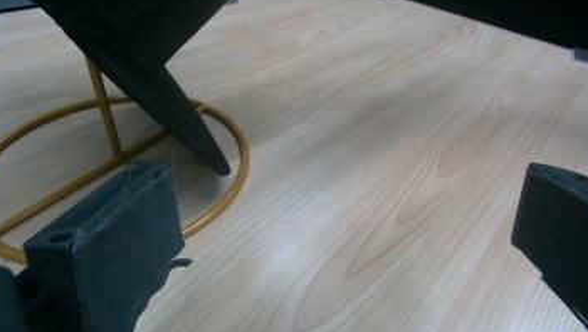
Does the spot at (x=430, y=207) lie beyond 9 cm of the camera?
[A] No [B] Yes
B
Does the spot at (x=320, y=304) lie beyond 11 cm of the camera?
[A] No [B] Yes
B
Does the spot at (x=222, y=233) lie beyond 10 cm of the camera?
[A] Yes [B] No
A
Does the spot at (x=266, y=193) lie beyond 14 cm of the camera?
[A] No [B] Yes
B
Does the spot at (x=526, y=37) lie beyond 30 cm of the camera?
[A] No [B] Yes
B
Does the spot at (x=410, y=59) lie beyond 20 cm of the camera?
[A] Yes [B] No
A
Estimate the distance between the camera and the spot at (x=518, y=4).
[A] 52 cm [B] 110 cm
A
